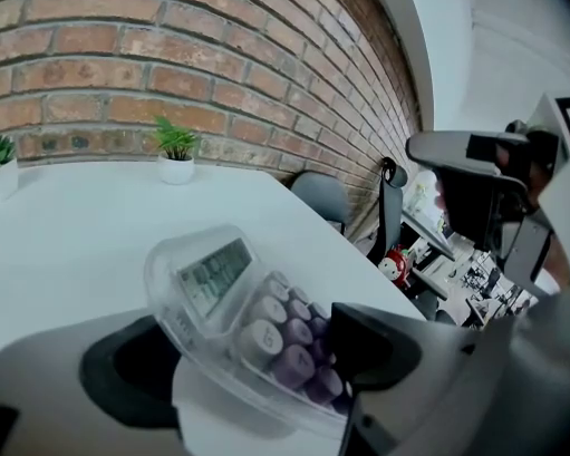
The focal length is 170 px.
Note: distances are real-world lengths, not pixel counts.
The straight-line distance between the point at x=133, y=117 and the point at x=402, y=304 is 54.0 centimeters.
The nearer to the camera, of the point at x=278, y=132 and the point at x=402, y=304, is the point at x=402, y=304.
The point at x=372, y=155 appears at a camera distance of 83.3 centimeters.
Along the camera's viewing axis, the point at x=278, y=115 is 36.8 centimeters out.
